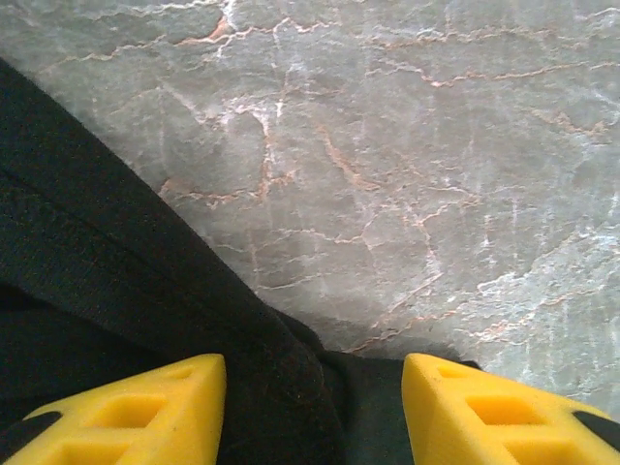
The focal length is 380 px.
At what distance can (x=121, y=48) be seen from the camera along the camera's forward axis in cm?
10.4

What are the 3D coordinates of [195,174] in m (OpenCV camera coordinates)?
(-0.036, -0.017, 0.115)

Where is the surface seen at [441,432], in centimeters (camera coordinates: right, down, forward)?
(2.3, 3.7, 6.8)

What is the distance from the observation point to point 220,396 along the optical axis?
88mm

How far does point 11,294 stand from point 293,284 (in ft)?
0.253

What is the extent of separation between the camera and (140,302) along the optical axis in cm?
8.6

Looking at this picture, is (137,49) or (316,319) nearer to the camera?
(137,49)

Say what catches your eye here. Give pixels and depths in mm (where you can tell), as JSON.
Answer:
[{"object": "stone table", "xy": [436, 146], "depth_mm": 142}, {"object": "black t-shirt", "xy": [87, 263]}]

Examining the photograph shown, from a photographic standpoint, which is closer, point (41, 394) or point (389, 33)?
point (41, 394)

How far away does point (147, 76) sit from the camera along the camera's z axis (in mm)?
107

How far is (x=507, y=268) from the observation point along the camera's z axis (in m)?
0.163

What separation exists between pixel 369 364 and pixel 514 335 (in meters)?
0.090

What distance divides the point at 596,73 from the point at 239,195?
0.540 feet

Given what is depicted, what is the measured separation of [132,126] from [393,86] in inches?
3.41

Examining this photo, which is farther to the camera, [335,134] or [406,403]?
[335,134]

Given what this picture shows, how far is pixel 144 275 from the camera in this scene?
0.279 ft

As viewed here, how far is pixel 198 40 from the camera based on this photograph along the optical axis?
11.0 cm

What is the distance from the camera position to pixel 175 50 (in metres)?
0.109
